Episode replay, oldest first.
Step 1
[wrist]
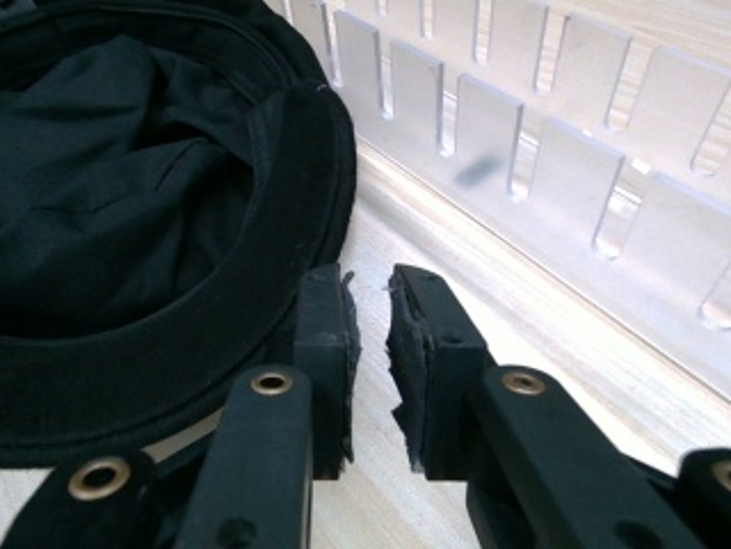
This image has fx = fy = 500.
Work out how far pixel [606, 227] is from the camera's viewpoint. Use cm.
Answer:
18.0 centimetres
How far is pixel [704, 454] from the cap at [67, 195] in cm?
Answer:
21.7 centimetres
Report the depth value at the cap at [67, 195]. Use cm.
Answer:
19.5 centimetres
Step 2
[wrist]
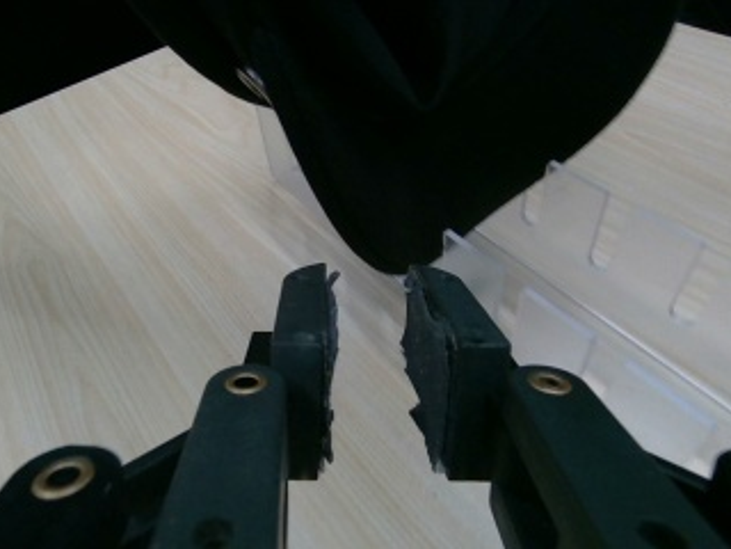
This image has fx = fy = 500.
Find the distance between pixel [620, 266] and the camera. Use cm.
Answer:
22.3 centimetres
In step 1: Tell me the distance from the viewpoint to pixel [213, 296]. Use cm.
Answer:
17.5 centimetres
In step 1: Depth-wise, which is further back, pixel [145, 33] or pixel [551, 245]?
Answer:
pixel [145, 33]
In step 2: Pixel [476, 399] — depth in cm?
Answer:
7.9 centimetres
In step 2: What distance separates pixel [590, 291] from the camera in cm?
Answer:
24.4 centimetres
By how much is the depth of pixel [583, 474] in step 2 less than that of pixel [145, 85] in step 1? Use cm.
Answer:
18.2 centimetres
